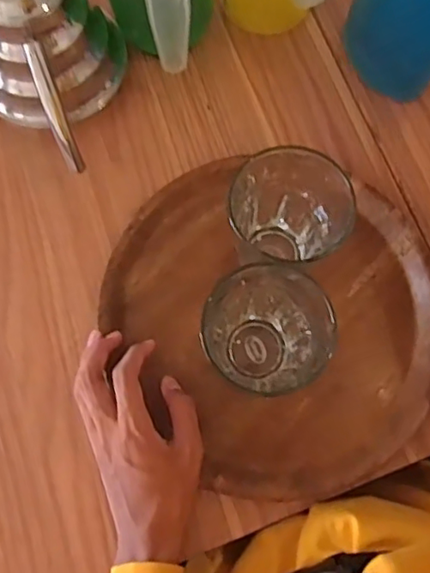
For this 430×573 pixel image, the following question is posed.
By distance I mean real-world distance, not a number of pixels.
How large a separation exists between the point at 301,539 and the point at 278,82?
0.41 m

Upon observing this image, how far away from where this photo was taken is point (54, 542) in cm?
47.2

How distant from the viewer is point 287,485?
46.9 centimetres

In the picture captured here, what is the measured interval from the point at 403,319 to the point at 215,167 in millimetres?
220

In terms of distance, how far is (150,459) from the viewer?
0.42 meters

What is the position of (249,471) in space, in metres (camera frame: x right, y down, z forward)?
(0.028, 0.149, 0.473)

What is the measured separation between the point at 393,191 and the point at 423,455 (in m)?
0.24

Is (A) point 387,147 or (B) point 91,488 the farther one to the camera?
(A) point 387,147

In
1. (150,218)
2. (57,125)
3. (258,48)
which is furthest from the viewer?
(258,48)

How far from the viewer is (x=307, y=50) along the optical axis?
0.57 m

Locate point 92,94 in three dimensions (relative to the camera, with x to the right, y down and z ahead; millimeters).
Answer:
(-117, -184, 542)

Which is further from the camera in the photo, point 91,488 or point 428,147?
point 428,147

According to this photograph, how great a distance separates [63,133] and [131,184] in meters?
0.09

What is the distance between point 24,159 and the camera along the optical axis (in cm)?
54.3

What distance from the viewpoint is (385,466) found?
470mm

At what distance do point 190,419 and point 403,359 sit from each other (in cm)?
19.3

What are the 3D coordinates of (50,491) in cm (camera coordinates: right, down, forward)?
(-13.5, 16.7, 48.2)

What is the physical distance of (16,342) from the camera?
1.668ft

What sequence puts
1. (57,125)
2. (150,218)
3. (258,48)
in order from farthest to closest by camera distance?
(258,48) > (150,218) > (57,125)

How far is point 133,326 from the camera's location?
50.5 centimetres

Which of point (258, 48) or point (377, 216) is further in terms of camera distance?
point (258, 48)

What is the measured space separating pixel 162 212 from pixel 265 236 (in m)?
0.10

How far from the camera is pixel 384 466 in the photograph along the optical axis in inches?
18.39
